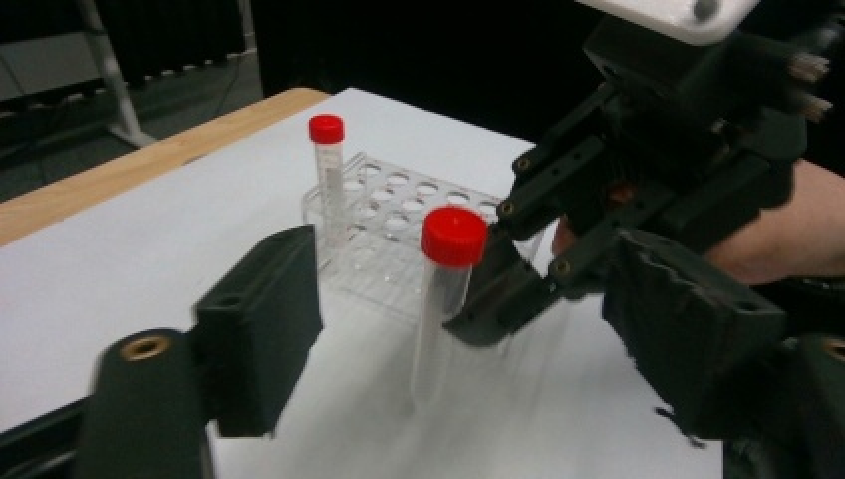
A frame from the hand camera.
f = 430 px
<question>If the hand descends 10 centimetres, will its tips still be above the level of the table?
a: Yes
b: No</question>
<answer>a</answer>
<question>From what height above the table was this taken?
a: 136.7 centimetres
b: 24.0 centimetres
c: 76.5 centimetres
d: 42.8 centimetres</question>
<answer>b</answer>
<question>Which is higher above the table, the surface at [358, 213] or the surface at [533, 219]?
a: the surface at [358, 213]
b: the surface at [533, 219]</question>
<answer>b</answer>
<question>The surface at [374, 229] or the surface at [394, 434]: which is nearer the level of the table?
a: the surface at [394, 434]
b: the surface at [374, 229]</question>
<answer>a</answer>
